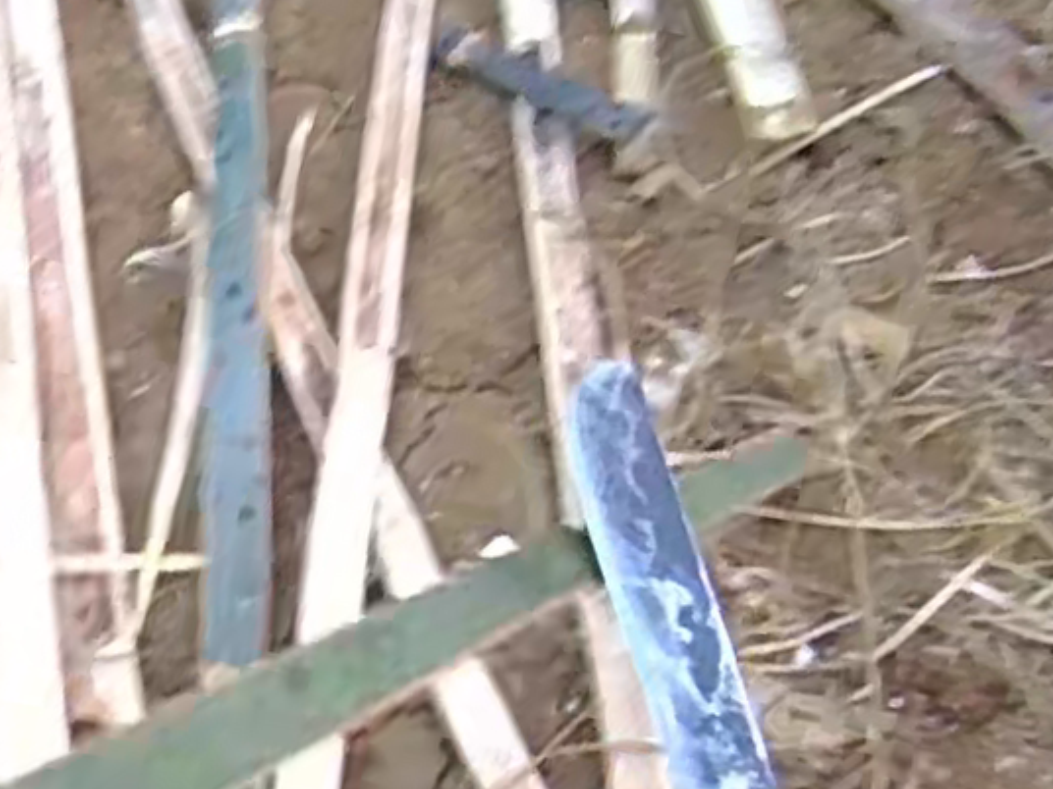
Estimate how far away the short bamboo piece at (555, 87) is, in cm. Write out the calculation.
Edge pixels: (436, 39), (641, 135)
True size: about 15.4 cm
Size in the image = sqrt((641 - 436)^2 + (135 - 39)^2) = 226 px
Focal length: about 1270 px
Depth = focal length * true size / size in the image = 1270 * 15.4 / 226 = 86.5 cm
